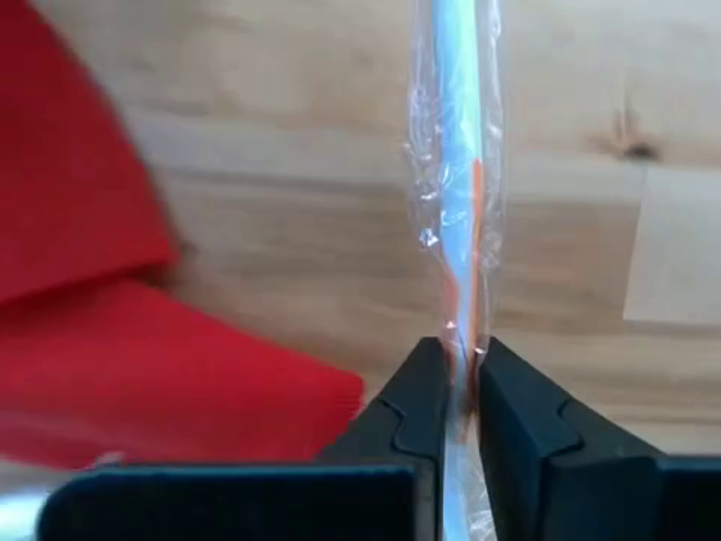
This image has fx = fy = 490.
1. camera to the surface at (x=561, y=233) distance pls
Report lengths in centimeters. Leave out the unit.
13.0
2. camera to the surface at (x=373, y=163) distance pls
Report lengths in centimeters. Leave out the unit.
13.1
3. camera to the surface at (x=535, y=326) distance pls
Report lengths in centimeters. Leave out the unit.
13.4
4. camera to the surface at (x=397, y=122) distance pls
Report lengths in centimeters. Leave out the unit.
12.9
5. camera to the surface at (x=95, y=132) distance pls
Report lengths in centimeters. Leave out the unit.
13.0
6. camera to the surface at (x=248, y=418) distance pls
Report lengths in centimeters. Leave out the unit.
12.8
